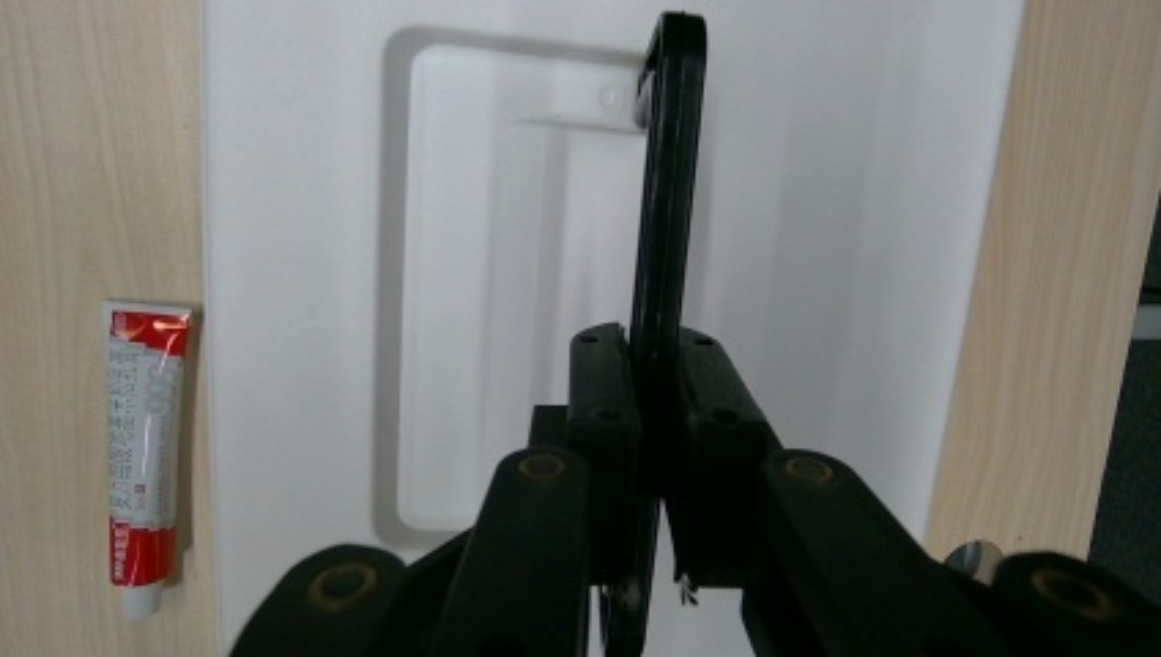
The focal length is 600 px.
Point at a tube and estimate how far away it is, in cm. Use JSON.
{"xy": [146, 453], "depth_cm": 24.1}
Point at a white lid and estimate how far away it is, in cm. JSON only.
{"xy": [847, 206], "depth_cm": 29.5}
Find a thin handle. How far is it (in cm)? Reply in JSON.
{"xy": [666, 206], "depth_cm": 9.0}
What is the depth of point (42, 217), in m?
0.233
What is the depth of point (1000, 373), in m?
0.334
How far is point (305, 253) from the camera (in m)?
0.255
